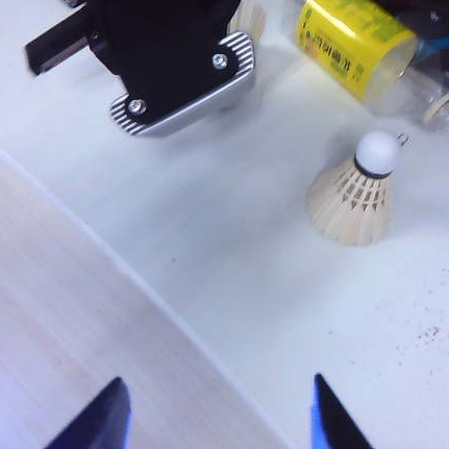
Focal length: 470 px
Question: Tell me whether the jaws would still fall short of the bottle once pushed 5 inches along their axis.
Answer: Yes

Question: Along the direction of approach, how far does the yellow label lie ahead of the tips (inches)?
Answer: 12.9 inches

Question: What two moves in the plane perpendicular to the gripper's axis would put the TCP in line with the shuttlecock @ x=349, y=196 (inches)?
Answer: 2.3 inches to the right; 3.1 inches down

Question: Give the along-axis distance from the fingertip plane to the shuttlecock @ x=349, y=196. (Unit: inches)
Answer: 8.0 inches

